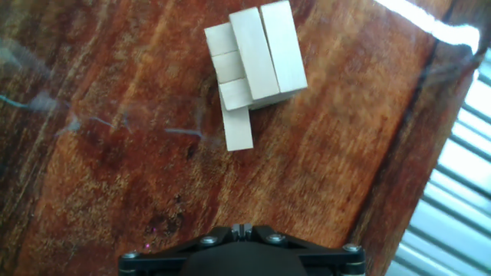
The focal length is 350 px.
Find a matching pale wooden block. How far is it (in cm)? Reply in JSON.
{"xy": [220, 37], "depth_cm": 31.2}
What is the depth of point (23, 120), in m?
0.39
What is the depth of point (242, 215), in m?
0.40
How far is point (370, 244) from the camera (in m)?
0.41
